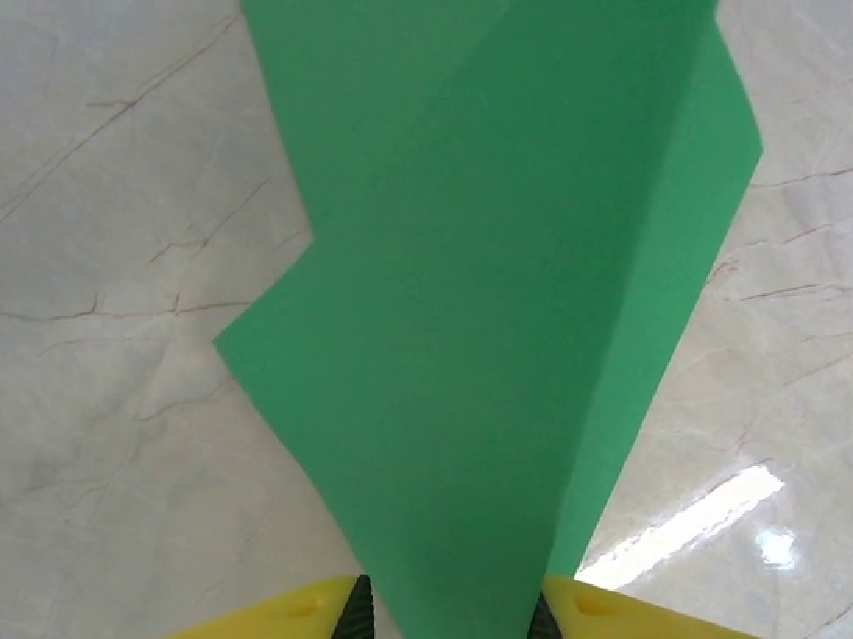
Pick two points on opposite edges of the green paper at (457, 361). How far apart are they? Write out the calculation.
True size ~ 8.8 cm
Endpoints: (219, 340), (658, 379)
Size in the image = sqrt((658 - 219)**2 + (379 - 340)**2) = 441 px
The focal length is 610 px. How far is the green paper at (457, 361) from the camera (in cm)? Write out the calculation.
Distance = focal length * true size / size in the image = 610 * 8.8 / 441 = 12.2 cm
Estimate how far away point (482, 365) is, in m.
0.120
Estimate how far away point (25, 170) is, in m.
0.113
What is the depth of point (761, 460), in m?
0.128
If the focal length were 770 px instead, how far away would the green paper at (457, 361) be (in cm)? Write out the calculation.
Distance = focal length * true size / size in the image = 770 * 8.8 / 441 = 15.4 cm
